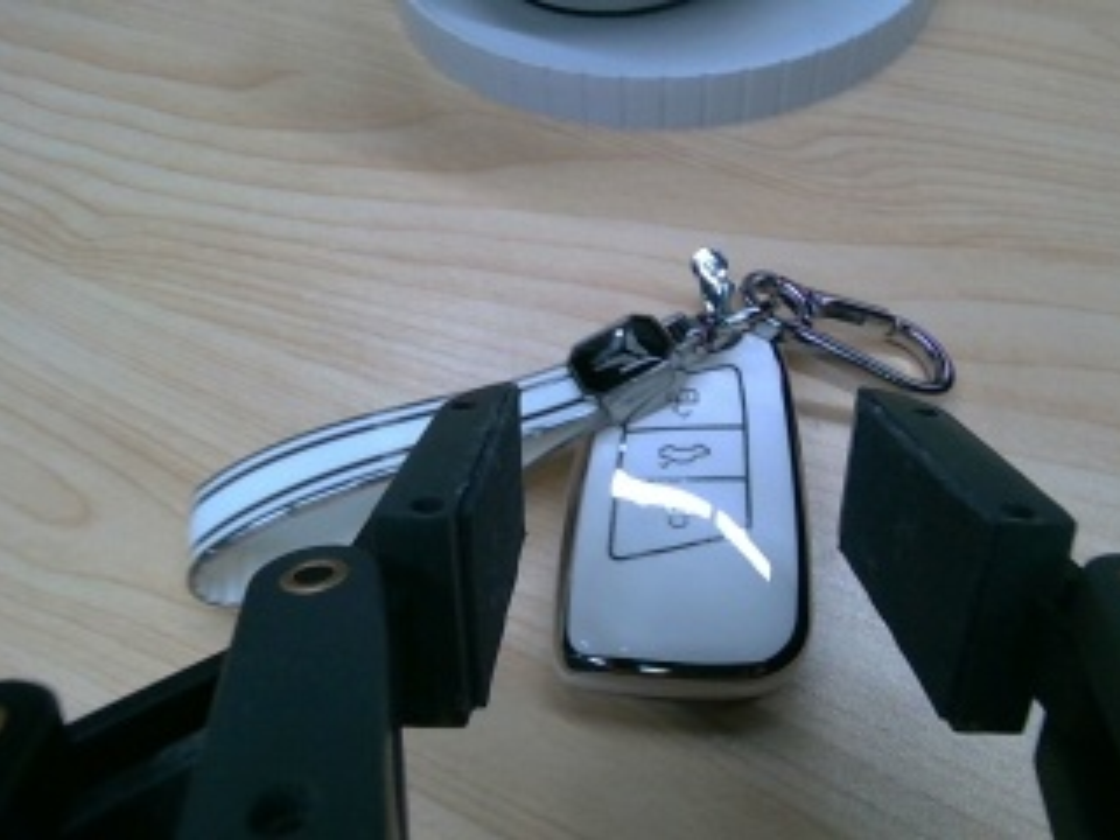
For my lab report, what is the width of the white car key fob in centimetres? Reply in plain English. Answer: Measured across, the white car key fob comes to 3.6 centimetres.
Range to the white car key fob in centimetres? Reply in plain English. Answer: The range from the camera to the white car key fob is 11.7 centimetres.
